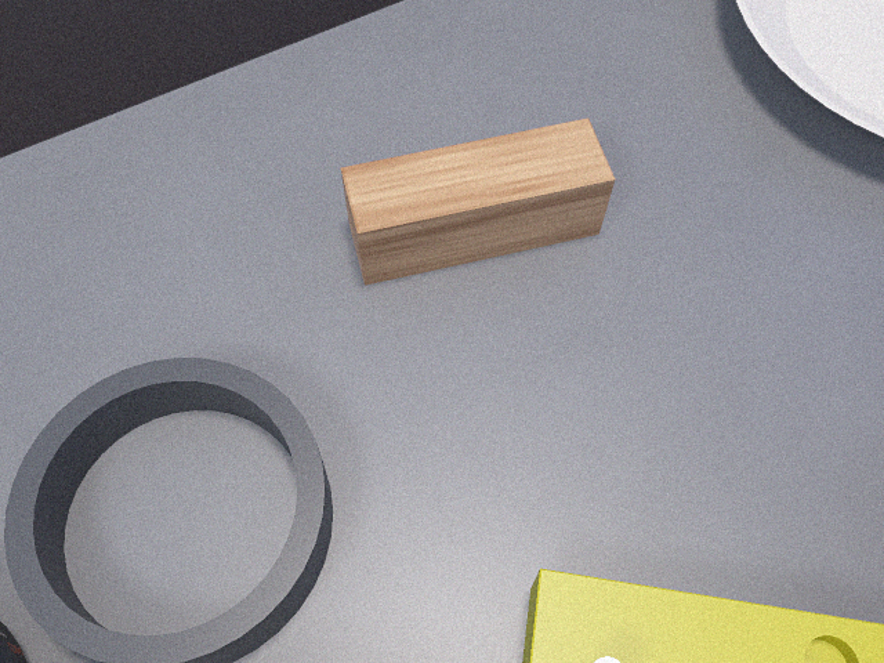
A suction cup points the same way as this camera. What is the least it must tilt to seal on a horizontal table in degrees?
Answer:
28°
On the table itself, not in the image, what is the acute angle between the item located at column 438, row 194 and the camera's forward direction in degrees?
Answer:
75°
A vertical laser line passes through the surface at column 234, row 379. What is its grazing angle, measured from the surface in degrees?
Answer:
90°
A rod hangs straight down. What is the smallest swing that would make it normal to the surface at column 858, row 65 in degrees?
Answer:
0°
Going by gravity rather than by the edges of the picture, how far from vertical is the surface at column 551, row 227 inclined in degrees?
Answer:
0°
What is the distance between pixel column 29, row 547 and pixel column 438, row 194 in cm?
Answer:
16 centimeters
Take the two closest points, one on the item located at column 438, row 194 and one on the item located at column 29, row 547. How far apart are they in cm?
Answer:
6 centimeters
